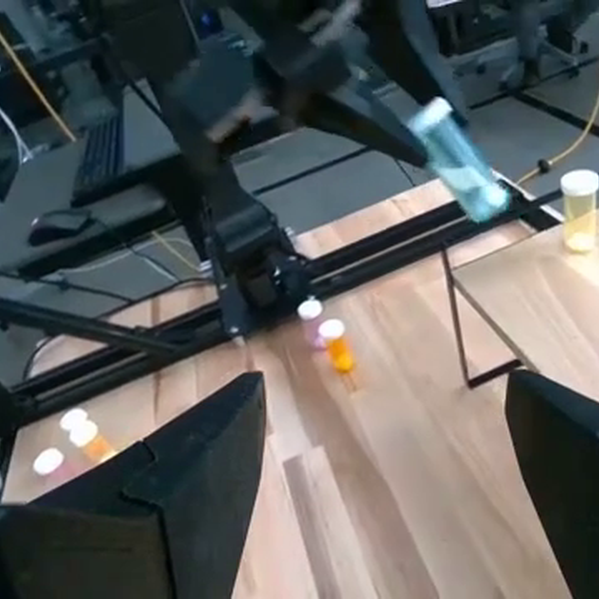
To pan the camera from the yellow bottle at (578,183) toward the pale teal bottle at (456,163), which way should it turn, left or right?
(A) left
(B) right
A
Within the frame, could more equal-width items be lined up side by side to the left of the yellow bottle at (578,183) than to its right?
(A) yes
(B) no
A
